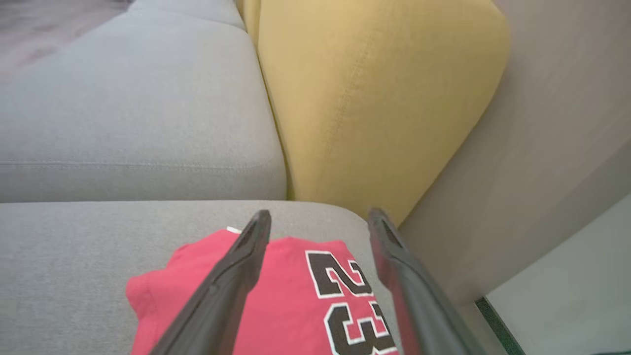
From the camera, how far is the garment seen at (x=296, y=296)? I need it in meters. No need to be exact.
I'd estimate 0.19 meters.
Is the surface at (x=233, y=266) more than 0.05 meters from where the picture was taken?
yes
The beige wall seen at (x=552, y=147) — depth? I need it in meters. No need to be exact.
I'd estimate 0.37 meters.
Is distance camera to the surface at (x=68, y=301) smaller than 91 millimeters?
no
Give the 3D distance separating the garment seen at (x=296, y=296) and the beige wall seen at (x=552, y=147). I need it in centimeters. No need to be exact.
Straight line: 45 centimeters.
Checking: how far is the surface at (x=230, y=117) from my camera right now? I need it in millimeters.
Its depth is about 520 millimeters.
